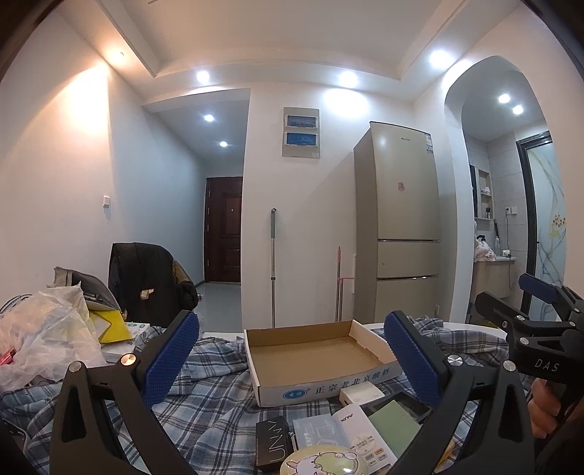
please estimate depth for the spot at (306, 192) Answer: 179cm
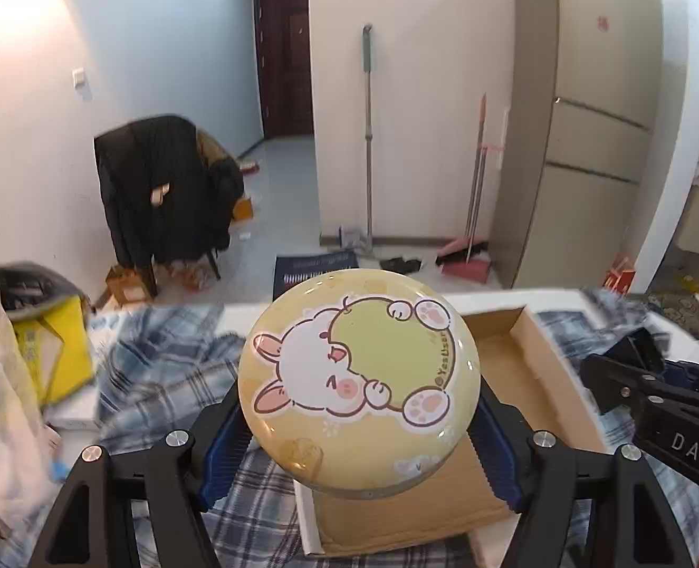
please estimate depth for the spot at (535, 256) Answer: 121cm
